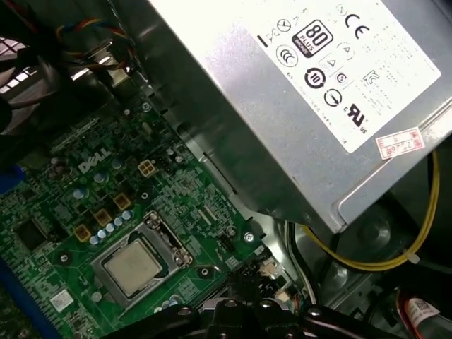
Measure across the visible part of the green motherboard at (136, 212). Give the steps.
Real size ≈ 15.8 cm
Edges: (32, 295), (199, 164)
Apparent size = √((199 - 32)² + (295 - 164)²) = 212 px
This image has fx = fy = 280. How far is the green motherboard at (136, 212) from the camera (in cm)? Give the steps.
Distance = focal length · real size / apparent size = 280 · 15.8 / 212 = 20.9 cm
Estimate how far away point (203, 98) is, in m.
0.109
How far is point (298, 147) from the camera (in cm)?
8.5
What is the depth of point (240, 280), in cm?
21.2
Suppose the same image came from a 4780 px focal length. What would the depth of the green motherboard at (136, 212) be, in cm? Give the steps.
Distance = focal length · real size / apparent size = 4780 · 15.8 / 212 = 356.2 cm
